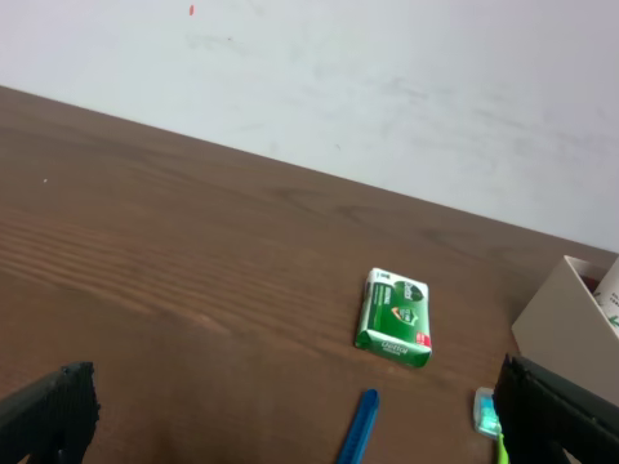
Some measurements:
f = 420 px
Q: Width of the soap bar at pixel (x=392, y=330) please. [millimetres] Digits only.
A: 55
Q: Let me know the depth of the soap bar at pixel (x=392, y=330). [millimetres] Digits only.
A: 331
